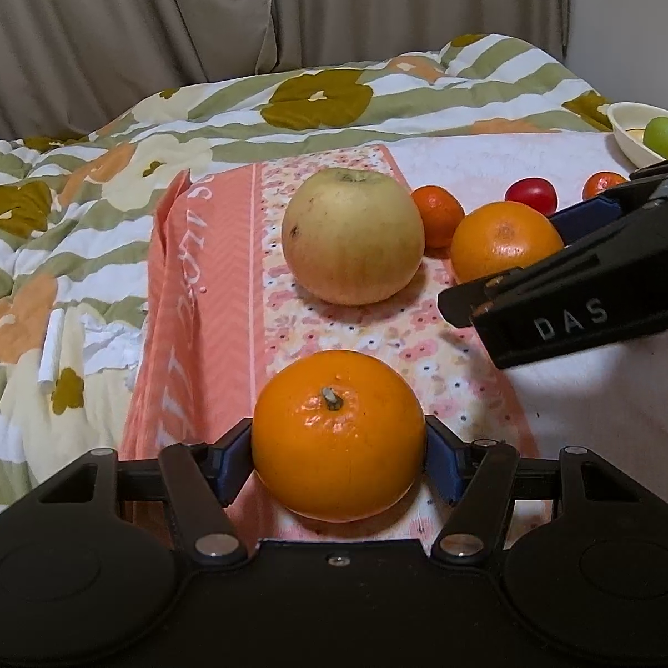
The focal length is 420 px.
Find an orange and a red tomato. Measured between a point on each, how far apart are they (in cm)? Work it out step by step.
Orange: at (338, 436), depth ≈ 11.7 cm
Red tomato: at (535, 192), depth ≈ 23.4 cm
Gap across the image ≈ 17.3 cm
Depth gap = 23.4 - 11.7 = 11.7 cm
Distance = sqrt(gap across the image^2 + depth gap^2) = sqrt(17.3^2 + 11.7^2) = 20.9 cm
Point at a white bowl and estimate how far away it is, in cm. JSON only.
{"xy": [628, 115], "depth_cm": 32.0}
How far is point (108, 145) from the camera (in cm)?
99.3
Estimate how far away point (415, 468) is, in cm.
12.7
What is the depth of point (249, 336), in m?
0.21
